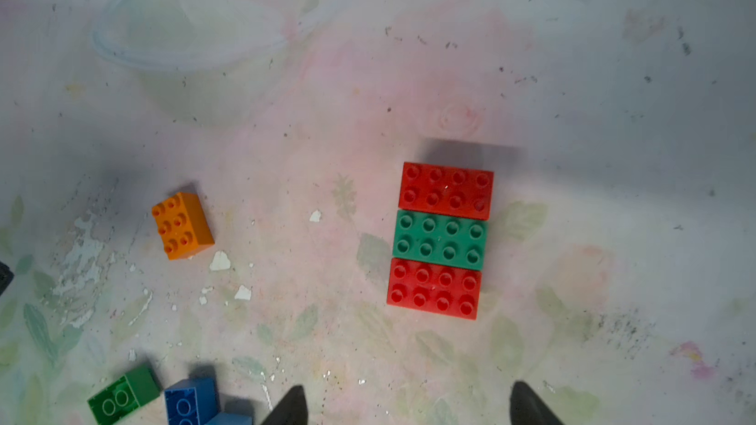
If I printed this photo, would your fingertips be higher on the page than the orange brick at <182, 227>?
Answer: no
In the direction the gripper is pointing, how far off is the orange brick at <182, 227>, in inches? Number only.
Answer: 7
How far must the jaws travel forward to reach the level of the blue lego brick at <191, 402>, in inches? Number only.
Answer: 4
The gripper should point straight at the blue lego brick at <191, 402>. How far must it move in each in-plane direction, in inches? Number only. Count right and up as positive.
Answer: -7, -6
